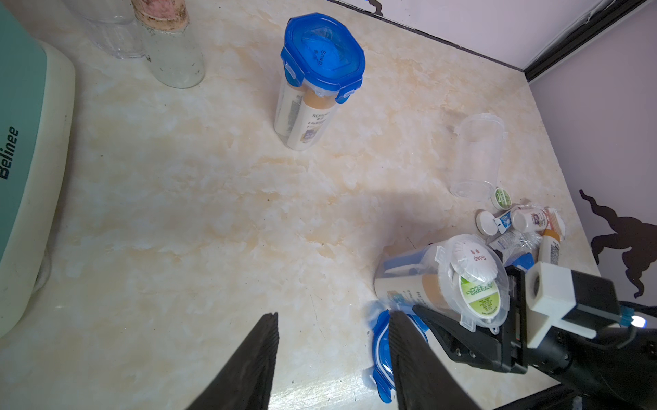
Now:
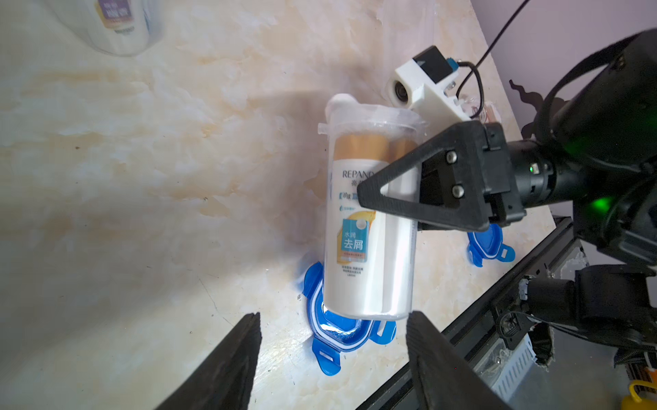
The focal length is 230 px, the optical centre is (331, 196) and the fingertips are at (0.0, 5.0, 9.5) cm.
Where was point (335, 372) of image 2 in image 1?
[388, 402]
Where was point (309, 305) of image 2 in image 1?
[375, 342]
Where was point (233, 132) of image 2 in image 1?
[345, 203]
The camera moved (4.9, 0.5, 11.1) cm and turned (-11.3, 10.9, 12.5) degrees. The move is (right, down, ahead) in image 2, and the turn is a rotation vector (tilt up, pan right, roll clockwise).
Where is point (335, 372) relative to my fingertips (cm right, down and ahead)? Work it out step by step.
In image 1: (388, 402)
Lens distortion: small
Without the rotation = (388, 402) rotated by (11.3, -10.9, -12.5) degrees = (370, 317)
Parallax in y = 317 - 372 = -55 px
Pixels from centre = 317 - 196 = 121 px
Depth = (focal length · move down - pixels from centre · move ahead) / parallax = (230 · 0.5 - 121 · 11.1) / (-55) = (115 - 1343.1) / (-55) = -1228.1 / (-55) = 22.3 cm
Right of the camera ≈ 0.4 cm
Down from the camera ≈ 16.1 cm
From the fingertips = (right, down, depth) - fingertips = (0.4, 16.1, 22.3) - (0.0, 5.0, 9.5) = (0.4, 11.1, 12.8) cm
If I closed now, would that point be between the fingertips? no
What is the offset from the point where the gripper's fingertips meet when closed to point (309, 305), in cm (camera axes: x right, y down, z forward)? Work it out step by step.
In image 1: (375, 342)
Lens distortion: small
Without the rotation = (375, 342) rotated by (11.3, -10.9, -12.5) degrees = (351, 275)
Parallax in x = 351 - 309 = 42 px
Pixels from centre = 351 - 331 = 20 px
Depth = (focal length · move right - pixels from centre · move ahead) / parallax = (230 · 4.9 - 20 · 11.1) / 42 = (1127 - 222) / 42 = 905 / 42 = 21.5 cm
Right of the camera ≈ -2.0 cm
Down from the camera ≈ 9.6 cm
From the fingertips = (right, down, depth) - fingertips = (-2.0, 9.6, 21.5) - (0.0, 5.0, 9.5) = (-2.0, 4.6, 12.0) cm
If I closed now, would that point be between the fingertips? no
